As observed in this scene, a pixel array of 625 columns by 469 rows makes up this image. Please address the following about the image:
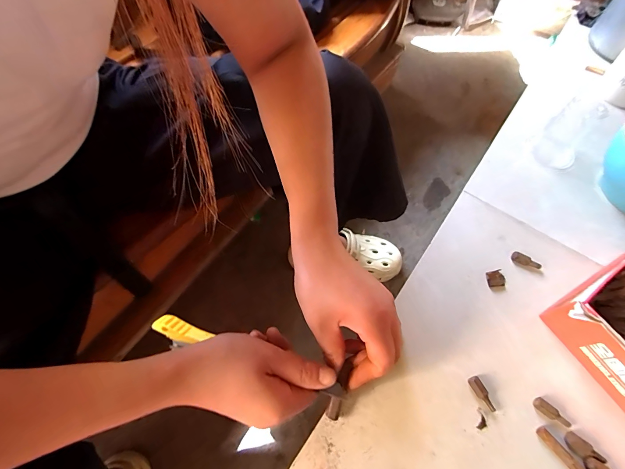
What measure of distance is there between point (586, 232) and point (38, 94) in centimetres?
53.9

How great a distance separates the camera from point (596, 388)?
300 mm

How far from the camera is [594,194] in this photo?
41.8 cm

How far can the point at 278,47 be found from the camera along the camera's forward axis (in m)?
0.319

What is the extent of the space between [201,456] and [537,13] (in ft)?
6.279

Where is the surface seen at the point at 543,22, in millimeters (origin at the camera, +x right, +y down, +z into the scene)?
(955, -877, 1337)

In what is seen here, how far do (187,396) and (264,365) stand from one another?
57mm

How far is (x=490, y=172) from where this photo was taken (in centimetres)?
49.5

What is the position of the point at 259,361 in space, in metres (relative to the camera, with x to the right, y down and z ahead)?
(-0.041, 0.098, 0.249)

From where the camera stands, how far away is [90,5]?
8.35 inches

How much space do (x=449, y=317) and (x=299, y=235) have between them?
174 millimetres

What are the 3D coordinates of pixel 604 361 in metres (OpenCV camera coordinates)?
(0.255, 0.111, 0.282)

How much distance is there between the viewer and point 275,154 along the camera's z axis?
13.20 inches

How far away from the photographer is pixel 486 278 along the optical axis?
344mm

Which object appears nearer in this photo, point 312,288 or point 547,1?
point 312,288

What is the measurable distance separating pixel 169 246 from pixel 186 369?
1.413ft

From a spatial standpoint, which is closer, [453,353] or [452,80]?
[453,353]

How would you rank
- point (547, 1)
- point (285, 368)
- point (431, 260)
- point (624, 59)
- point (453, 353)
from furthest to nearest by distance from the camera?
1. point (547, 1)
2. point (624, 59)
3. point (431, 260)
4. point (453, 353)
5. point (285, 368)

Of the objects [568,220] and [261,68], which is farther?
[568,220]

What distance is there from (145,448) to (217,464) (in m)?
0.137

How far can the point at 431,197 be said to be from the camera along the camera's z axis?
0.941 meters

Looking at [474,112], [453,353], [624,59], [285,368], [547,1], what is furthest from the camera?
[547,1]

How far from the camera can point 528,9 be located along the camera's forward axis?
136.3 cm
